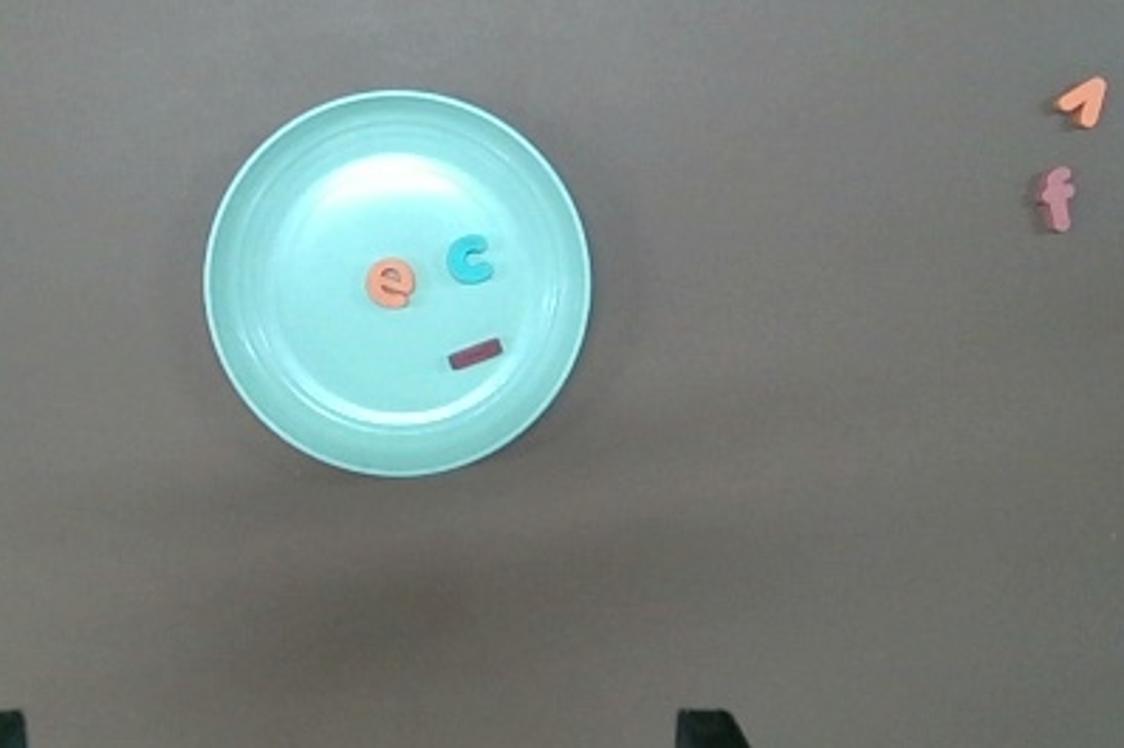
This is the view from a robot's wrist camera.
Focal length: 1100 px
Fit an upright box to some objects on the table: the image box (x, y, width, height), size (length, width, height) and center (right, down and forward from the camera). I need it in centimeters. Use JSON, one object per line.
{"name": "blue plate", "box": [203, 90, 387, 387], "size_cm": [19.3, 19.2, 1.9], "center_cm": [-8.6, -4.6, 56.4]}

